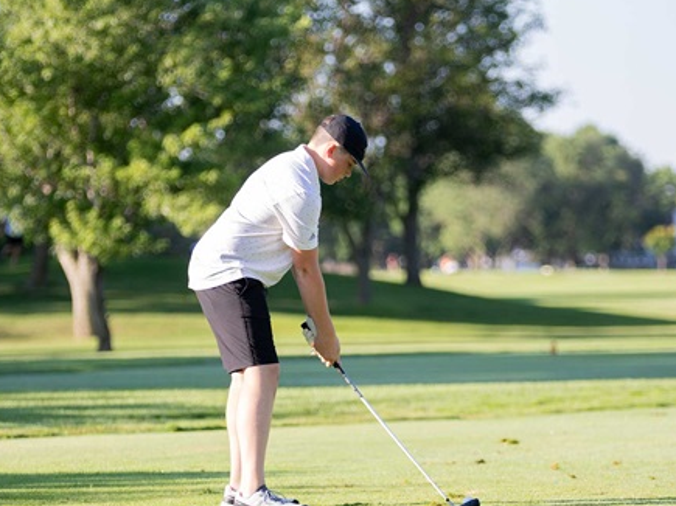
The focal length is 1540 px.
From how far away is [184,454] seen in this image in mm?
12437

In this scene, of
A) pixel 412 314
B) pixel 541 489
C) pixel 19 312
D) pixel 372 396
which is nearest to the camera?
pixel 541 489

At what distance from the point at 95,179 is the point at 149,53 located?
10.7 feet

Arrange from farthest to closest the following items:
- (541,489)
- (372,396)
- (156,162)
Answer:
(156,162) → (372,396) → (541,489)

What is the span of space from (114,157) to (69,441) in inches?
922

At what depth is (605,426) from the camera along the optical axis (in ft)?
50.1

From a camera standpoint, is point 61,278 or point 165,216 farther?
point 61,278

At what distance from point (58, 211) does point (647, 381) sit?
59.1 feet

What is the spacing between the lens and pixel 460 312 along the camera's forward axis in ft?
209

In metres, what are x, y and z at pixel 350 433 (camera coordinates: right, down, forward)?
(0.12, 1.71, 14.61)

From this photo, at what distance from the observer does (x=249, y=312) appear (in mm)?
8399

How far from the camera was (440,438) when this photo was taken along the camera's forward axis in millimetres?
13949

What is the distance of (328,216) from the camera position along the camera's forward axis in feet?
202

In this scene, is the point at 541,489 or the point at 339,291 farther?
the point at 339,291

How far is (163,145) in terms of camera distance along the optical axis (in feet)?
118

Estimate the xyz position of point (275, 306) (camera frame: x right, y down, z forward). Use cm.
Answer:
(-232, 200, 5744)

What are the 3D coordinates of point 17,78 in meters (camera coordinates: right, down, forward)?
(-7.33, -4.00, 35.18)

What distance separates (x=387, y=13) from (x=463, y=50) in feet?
11.9

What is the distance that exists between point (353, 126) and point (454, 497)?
7.40ft

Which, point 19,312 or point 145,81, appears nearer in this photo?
point 145,81

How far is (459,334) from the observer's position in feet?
172

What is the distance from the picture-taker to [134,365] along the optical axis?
1159 inches

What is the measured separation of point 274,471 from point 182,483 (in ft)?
3.00
